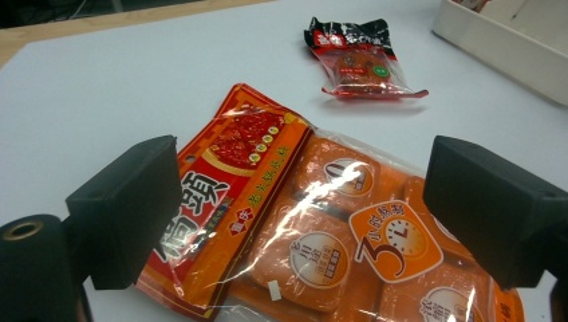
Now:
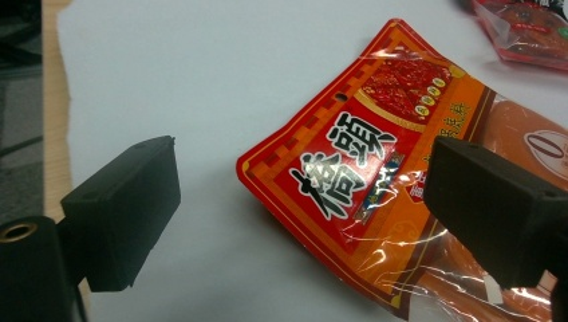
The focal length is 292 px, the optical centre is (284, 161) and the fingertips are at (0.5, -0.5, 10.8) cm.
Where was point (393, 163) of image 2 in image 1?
[223, 206]
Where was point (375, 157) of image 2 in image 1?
[209, 205]
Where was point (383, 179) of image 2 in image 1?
[213, 221]
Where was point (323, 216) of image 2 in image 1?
[160, 260]
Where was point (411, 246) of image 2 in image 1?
[222, 270]
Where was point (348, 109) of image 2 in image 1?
[195, 168]
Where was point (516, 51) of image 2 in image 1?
[342, 91]
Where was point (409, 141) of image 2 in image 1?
[239, 186]
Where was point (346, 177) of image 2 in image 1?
[183, 226]
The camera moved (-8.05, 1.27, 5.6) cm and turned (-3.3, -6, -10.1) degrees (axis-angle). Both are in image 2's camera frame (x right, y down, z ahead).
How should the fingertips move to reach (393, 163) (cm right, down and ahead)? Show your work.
Match in image 1: (223, 206)
Lens distortion: small
With the camera's turn undone = (223, 206) rotated by (3.3, 6, 10.1) degrees = (249, 180)
Shift in x = 249 - 393 = -144 px
Pixels from centre = 249 - 284 = -35 px
Depth = (focal length × move right - pixels from centre × move ahead) / shift = (292 × (-8.05) - (-35) × 5.6) / (-144) = (-2350.6 - (-196)) / (-144) = -2154.6 / (-144) = 15.0 cm
Right of the camera = (x - centre x) × depth / focal length = (393 - 284) × 15.0 / 292 = 5.6 cm
Down from the camera = (y - centre y) × depth / focal length = (163 - 161) × 15.0 / 292 = 0.1 cm
Offset = (right, down, depth) - fingertips = (5.6, 0.1, 15.0) - (0.5, -0.5, 10.8) = (5.1, 0.6, 4.2) cm
Between the fingers? no
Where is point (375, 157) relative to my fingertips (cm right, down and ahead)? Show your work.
Match in image 1: (209, 205)
Lens distortion: small
With the camera's turn undone = (209, 205) rotated by (3.3, 6, 10.1) degrees = (236, 176)
Shift in x = 236 - 375 = -139 px
Pixels from centre = 236 - 284 = -48 px
Depth = (focal length × move right - pixels from centre × move ahead) / shift = (292 × (-8.05) - (-48) × 5.6) / (-139) = (-2350.6 - (-268.8)) / (-139) = -2081.8 / (-139) = 15.0 cm
Right of the camera = (x - centre x) × depth / focal length = (375 - 284) × 15.0 / 292 = 4.7 cm
Down from the camera = (y - centre y) × depth / focal length = (157 - 161) × 15.0 / 292 = -0.2 cm
Offset = (right, down, depth) - fingertips = (4.7, -0.2, 15.0) - (0.5, -0.5, 10.8) = (4.2, 0.3, 4.2) cm
Between the fingers? no
